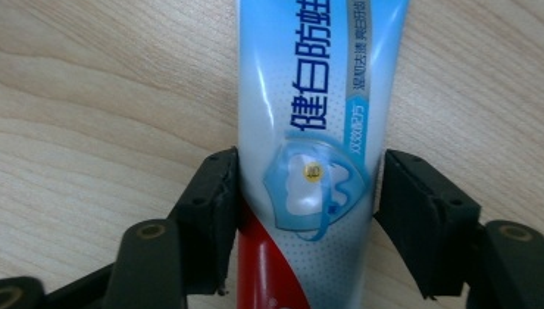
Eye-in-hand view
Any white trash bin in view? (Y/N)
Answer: N.
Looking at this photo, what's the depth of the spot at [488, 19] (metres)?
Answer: Somewhere near 0.104 meters.
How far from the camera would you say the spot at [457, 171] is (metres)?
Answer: Its depth is about 0.112 meters.
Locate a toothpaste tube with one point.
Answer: [318, 102]
